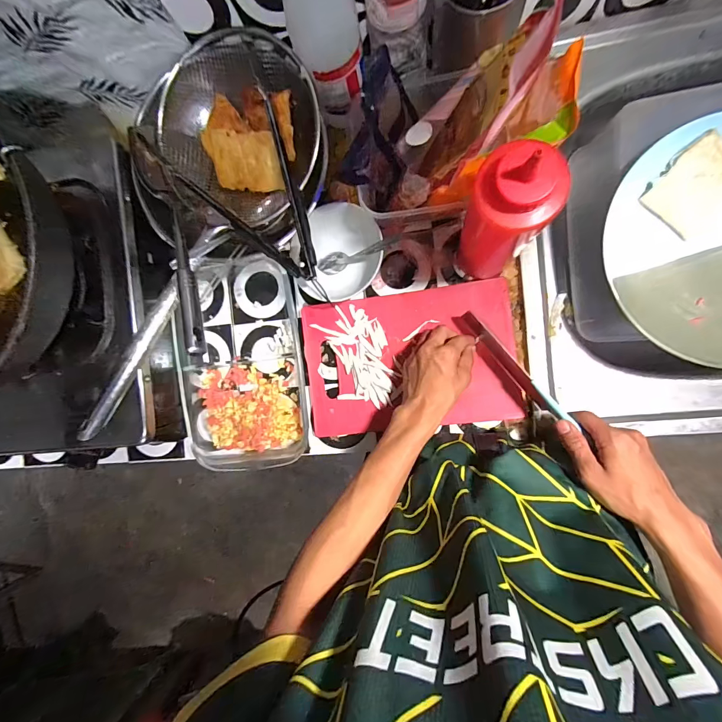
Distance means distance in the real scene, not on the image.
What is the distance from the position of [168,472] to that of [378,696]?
1.435m

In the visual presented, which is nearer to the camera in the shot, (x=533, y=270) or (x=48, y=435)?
(x=533, y=270)

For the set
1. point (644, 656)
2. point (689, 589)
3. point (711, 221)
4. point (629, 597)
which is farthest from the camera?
point (711, 221)

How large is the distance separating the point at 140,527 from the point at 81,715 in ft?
1.886

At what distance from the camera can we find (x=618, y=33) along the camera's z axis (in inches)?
17.00

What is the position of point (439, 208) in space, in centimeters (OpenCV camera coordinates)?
(9.1, -17.7, 42.1)

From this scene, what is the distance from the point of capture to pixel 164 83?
0.427 m

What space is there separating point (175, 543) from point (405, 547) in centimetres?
143.2

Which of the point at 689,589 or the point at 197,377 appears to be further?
the point at 197,377

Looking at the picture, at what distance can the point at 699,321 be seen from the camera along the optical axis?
0.394 m

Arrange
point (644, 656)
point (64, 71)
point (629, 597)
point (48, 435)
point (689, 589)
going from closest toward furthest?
point (644, 656), point (629, 597), point (689, 589), point (64, 71), point (48, 435)

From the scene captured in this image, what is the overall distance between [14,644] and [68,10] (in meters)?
1.962

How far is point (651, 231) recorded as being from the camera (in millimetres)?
397

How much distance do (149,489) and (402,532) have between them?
4.541 feet

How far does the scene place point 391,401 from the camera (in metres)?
0.498

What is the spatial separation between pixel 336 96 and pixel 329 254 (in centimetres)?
17.8

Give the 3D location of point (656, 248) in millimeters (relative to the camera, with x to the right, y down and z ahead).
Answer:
(323, -123, 397)

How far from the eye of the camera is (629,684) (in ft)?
0.671

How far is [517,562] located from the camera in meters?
0.299

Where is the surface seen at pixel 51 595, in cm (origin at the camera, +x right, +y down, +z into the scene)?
(-127.8, 96.8, 149.6)

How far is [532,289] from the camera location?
45.7 centimetres

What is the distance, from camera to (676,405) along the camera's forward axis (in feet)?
1.429
